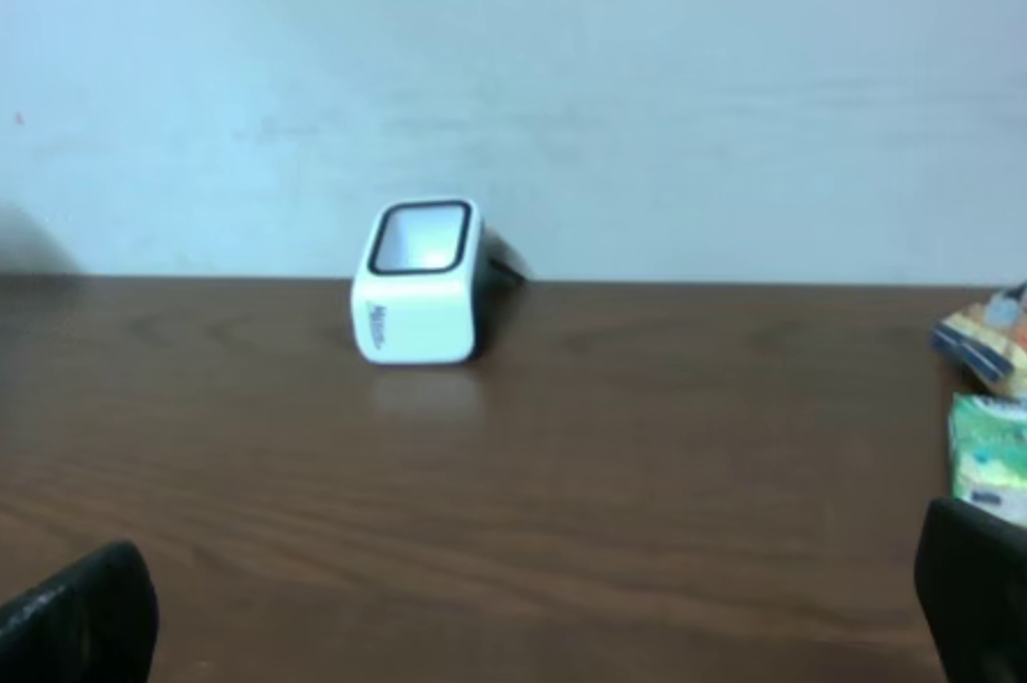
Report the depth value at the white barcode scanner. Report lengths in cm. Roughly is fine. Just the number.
54
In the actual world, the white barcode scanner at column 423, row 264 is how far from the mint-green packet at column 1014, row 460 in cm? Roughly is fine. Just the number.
37
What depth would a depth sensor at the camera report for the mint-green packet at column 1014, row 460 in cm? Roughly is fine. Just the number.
36
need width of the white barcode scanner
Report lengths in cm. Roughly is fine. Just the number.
9
